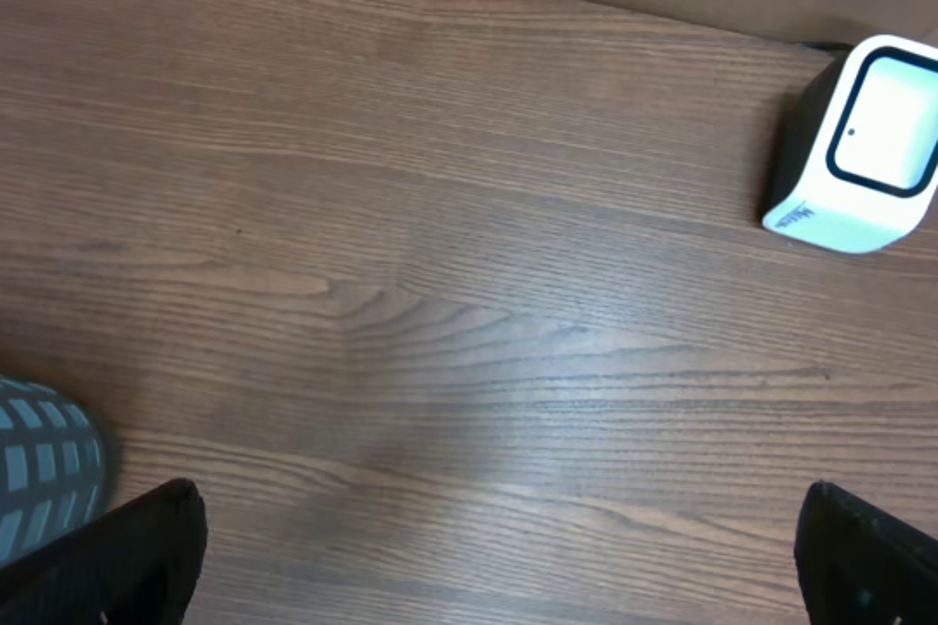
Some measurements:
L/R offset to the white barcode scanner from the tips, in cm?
right 25.2 centimeters
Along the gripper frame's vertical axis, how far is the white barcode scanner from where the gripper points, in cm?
up 3.2 centimeters
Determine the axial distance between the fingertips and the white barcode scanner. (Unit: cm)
about 31.2 centimeters
